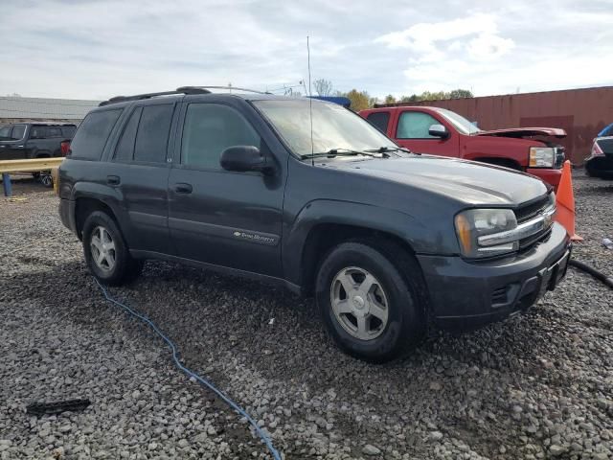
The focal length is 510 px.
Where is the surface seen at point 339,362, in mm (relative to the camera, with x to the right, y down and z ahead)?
(214, 858, 3316)

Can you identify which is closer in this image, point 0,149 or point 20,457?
point 20,457

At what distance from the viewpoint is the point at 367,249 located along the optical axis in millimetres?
3109

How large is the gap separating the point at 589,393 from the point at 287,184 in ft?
7.16

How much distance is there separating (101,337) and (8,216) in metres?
7.67

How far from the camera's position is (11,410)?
2.88 m

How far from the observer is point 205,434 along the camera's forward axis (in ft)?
8.61

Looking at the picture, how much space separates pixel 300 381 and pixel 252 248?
1039 mm

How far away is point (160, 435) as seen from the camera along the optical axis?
2623 millimetres

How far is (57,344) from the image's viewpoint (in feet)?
12.3

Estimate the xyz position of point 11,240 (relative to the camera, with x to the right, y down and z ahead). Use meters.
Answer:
(-4.33, 0.15, 7.51)

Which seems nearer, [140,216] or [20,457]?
[20,457]

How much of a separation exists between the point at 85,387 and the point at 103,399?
21 cm

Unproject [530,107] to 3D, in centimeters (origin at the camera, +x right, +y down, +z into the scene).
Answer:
(775, -423, 1777)

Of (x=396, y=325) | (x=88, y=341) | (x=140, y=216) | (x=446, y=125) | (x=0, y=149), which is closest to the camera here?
(x=396, y=325)

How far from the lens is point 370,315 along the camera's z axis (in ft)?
10.5

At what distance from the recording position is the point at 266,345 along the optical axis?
362 centimetres

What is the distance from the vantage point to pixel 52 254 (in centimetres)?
648

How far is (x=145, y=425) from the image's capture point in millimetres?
2713

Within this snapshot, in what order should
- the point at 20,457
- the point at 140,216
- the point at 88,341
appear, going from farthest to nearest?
1. the point at 140,216
2. the point at 88,341
3. the point at 20,457

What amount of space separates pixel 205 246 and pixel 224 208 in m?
0.41

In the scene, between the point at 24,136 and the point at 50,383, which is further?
the point at 24,136

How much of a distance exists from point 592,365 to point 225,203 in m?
2.65
